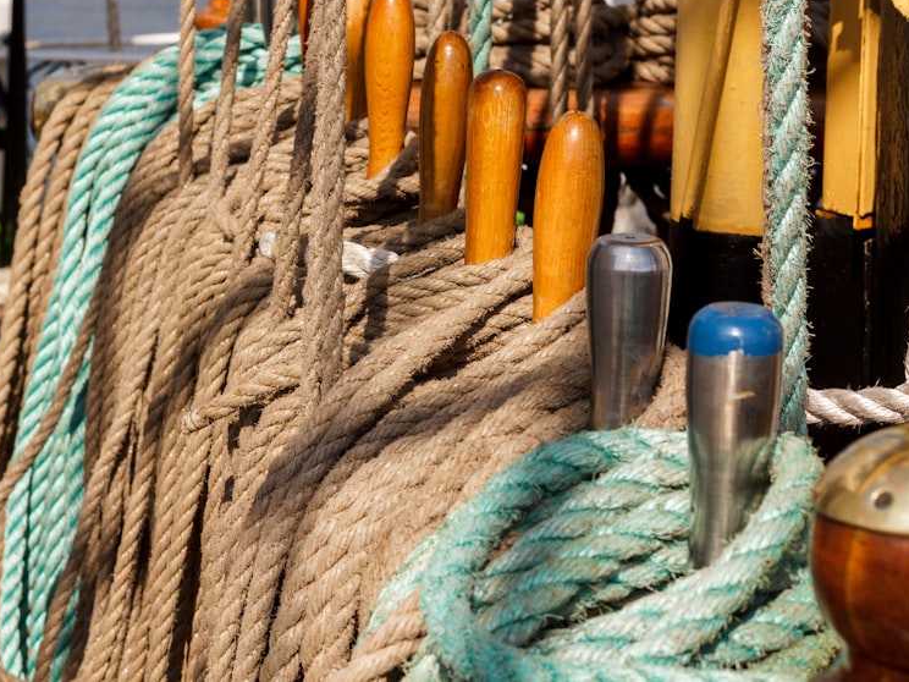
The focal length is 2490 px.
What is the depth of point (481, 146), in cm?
173.8
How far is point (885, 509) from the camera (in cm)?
139.1
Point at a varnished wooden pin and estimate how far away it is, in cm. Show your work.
Pixel: (567, 209)
Edges: (545, 317), (579, 111)
Size in the image = sqrt((579 - 545)^2 + (317 - 111)^2) = 209 px
Real size ≈ 14.0 cm
Depth = focal length * real size / size in the image = 2490 * 14.0 / 209 = 166.8 cm
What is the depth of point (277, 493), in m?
1.70
